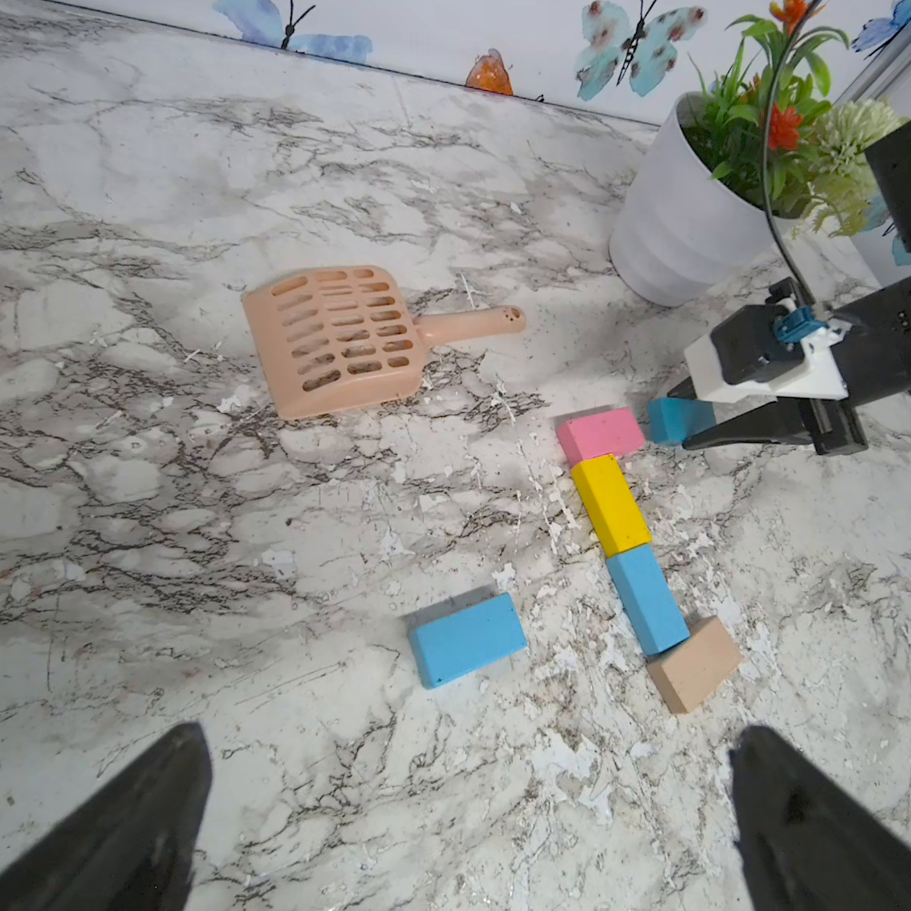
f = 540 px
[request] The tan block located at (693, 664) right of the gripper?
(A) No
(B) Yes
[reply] B
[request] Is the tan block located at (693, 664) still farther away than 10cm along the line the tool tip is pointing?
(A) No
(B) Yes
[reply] B
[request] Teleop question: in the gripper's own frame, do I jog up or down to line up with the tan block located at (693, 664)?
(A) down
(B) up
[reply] A
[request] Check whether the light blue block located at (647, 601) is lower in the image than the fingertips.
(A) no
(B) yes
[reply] A
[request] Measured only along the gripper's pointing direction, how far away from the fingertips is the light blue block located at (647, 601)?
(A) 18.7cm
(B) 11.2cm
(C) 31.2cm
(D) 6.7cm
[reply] A
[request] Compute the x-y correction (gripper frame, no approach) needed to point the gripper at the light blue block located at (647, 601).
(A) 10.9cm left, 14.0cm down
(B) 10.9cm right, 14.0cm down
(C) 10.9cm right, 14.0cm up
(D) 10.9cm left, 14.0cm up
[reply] B
